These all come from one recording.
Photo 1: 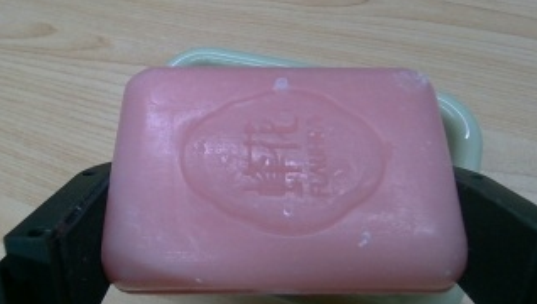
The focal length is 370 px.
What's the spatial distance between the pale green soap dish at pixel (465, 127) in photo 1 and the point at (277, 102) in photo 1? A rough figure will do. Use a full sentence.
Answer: distance from the pale green soap dish at pixel (465, 127) in photo 1 to the point at (277, 102) in photo 1 is roughly 8 cm
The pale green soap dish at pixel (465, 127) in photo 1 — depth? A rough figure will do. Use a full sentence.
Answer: The pale green soap dish at pixel (465, 127) in photo 1 appears at a camera distance of 13 cm.
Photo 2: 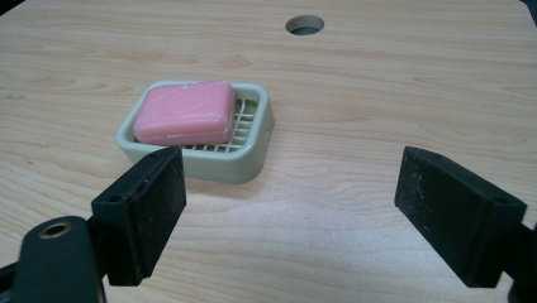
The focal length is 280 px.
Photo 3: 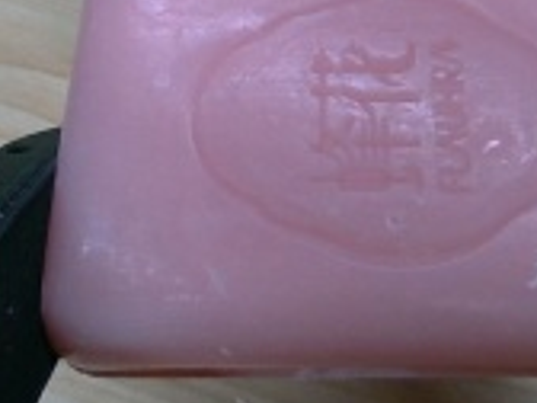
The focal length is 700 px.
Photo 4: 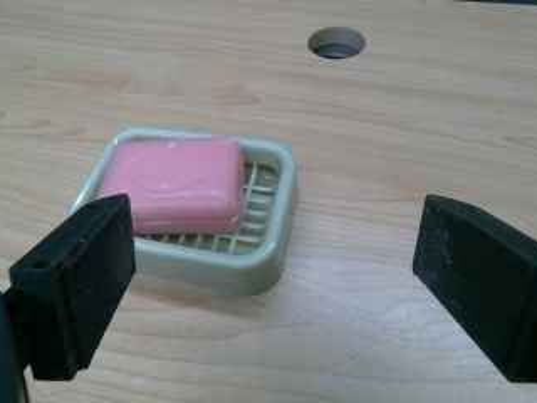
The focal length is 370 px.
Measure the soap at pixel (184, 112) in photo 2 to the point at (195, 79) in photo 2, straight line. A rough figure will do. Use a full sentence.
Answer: Between the soap at pixel (184, 112) in photo 2 and the point at (195, 79) in photo 2, the distance is 11 cm.
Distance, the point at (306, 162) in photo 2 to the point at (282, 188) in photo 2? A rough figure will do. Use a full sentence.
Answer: Taking depth into account, the point at (306, 162) in photo 2 and the point at (282, 188) in photo 2 are 3 cm apart.
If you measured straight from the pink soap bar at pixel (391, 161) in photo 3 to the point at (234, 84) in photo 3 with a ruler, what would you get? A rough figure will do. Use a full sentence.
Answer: The vector from the pink soap bar at pixel (391, 161) in photo 3 to the point at (234, 84) in photo 3 has a length of 2 cm.
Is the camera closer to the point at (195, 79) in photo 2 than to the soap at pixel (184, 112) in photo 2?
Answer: No
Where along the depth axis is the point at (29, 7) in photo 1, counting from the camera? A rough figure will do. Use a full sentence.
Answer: Judging by eye, the point at (29, 7) in photo 1 is 21 cm from the camera.
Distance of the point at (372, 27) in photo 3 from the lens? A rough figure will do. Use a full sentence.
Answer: The point at (372, 27) in photo 3 appears at a camera distance of 7 cm.
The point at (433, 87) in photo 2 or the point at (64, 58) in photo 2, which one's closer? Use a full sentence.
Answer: The point at (64, 58) in photo 2 and the point at (433, 87) in photo 2 differ in depth, and the closer of them is the point at (433, 87) in photo 2.
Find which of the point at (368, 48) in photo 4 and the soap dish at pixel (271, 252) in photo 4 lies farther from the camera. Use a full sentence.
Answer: Comparing the point at (368, 48) in photo 4 with the soap dish at pixel (271, 252) in photo 4, the object at greater depth is the point at (368, 48) in photo 4.
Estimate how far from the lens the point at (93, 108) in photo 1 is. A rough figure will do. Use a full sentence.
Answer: The point at (93, 108) in photo 1 has a depth from the camera of 18 cm.
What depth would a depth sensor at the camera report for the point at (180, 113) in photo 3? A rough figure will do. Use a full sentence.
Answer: The depth at the point at (180, 113) in photo 3 is 7 cm.
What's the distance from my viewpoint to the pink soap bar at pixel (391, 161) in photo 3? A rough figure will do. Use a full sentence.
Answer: From the lens, the pink soap bar at pixel (391, 161) in photo 3 is about 7 cm away.
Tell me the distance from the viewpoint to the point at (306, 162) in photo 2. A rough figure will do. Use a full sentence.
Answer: The depth of the point at (306, 162) in photo 2 is 23 cm.
